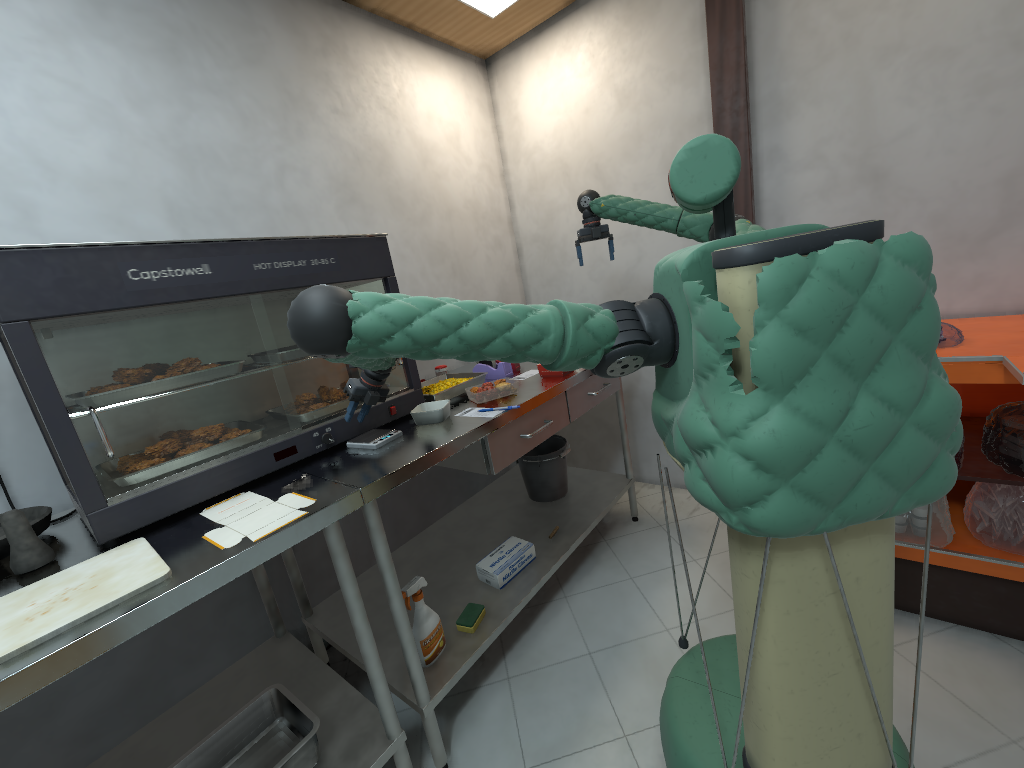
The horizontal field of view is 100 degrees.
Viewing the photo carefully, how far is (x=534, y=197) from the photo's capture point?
2.549 m

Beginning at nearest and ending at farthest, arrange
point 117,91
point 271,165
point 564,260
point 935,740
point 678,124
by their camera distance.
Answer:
point 935,740 < point 117,91 < point 271,165 < point 678,124 < point 564,260

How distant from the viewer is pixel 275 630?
1530 mm

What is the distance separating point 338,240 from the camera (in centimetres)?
126.9

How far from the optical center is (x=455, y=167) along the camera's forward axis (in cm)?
232.1

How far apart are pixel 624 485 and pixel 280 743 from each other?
63.60 inches

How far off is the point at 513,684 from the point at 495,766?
25.6 cm

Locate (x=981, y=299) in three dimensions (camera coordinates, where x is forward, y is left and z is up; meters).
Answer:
(1.557, -1.702, 0.306)

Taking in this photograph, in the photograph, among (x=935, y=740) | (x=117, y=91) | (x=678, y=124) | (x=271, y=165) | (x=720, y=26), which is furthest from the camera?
(x=678, y=124)

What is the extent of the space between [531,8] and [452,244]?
1.183m

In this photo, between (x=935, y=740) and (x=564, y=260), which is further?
(x=564, y=260)

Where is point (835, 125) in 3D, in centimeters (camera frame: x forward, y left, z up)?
(166.2, -125.2, 100.1)

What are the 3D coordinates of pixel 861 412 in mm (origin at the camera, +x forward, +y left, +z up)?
(603, -491, -40)

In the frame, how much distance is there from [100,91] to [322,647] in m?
1.966

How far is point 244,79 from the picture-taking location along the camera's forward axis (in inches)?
60.42

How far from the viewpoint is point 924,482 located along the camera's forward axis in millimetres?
641

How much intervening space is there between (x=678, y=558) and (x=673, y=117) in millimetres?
2021

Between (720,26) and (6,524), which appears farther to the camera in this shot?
(720,26)

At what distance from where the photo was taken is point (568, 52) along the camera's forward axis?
7.200 feet

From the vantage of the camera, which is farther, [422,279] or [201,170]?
[422,279]

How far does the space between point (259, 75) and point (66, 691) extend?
2049 mm

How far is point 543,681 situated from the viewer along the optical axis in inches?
57.57

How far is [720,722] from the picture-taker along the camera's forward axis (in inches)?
40.58
